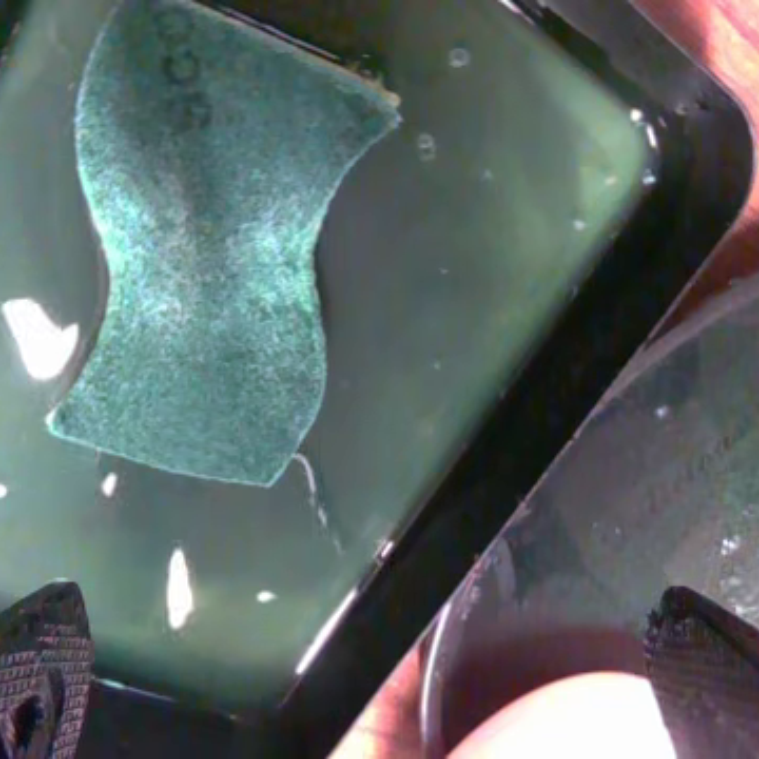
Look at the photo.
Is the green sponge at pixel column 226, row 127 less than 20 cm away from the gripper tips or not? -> yes
